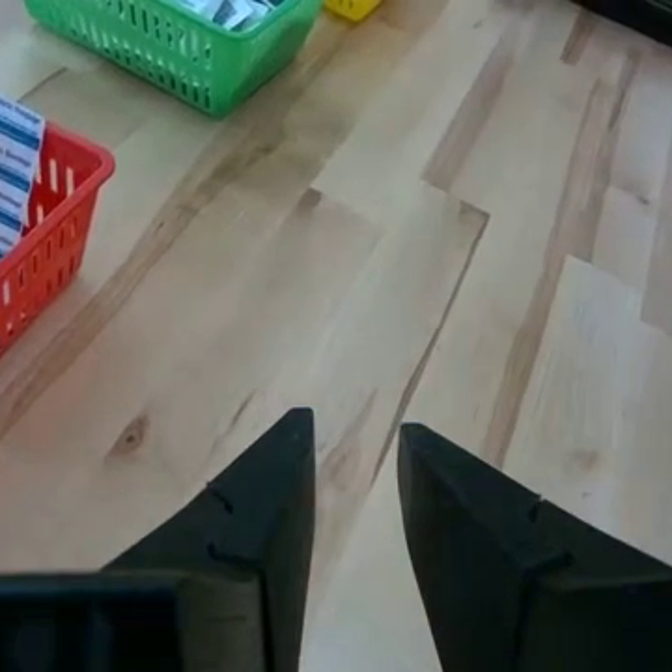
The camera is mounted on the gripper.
Input: Along the gripper's pointing direction, would the green bin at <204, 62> lie beyond a 100 mm advance? True or false?
Output: true
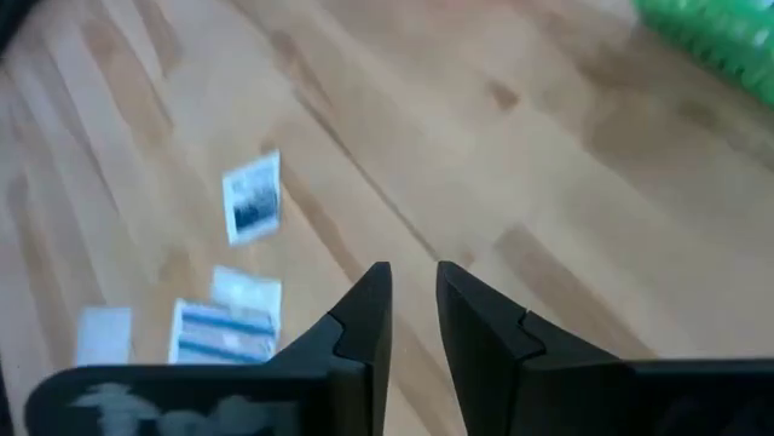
Input: Along the gripper's pointing direction, would the blue-striped packet at <221, 337> lie beyond a 40 mm advance? True or false?
Output: true
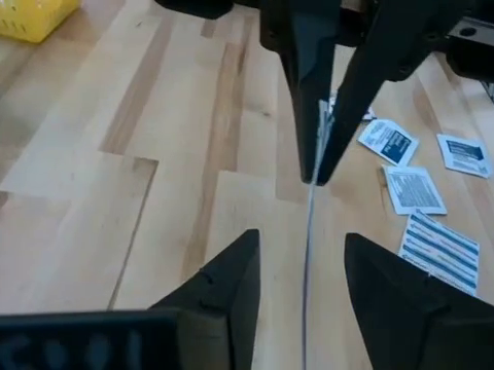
Input: Along the gripper's pointing direction, would the yellow bin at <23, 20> lie beyond a 100 mm advance? True or false?
Output: true
